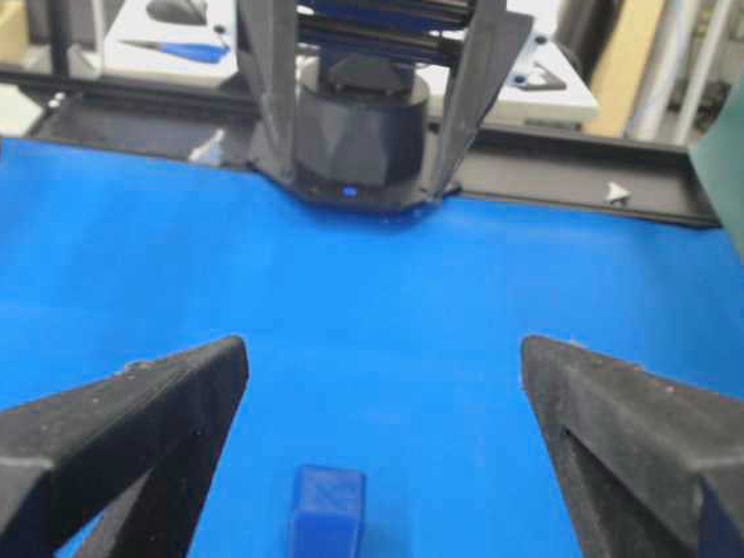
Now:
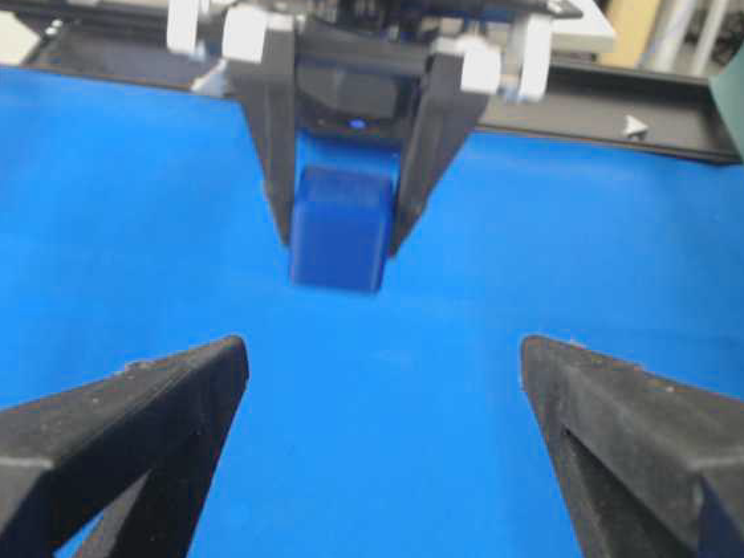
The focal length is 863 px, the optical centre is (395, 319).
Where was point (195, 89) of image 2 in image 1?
[193, 158]
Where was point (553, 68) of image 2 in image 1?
[537, 137]
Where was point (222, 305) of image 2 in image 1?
hidden
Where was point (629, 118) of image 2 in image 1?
[611, 184]
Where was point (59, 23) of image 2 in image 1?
[61, 96]
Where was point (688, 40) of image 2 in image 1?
[671, 109]
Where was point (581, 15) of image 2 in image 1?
[565, 87]
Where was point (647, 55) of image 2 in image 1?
[631, 124]
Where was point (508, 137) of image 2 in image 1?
[495, 203]
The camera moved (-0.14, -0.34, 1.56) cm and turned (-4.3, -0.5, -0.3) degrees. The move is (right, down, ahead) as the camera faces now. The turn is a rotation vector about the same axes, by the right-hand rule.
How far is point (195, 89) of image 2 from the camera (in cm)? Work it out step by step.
Same point in image 1: (193, 158)
Lens distortion: small
Corrected for the turn = (193, 158) rotated by (4.3, 0.5, 0.3) degrees = (199, 89)
Shift in x = 199 − 195 = 4 px, too small to triangulate
Estimated depth ≈ 76.3 cm
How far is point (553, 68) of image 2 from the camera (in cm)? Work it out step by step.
Same point in image 1: (537, 137)
Lens distortion: small
Corrected for the turn = (537, 137) rotated by (4.3, 0.5, 0.3) degrees = (549, 69)
Shift in x = 549 − 553 = -4 px, too small to triangulate
Estimated depth ≈ 89.9 cm
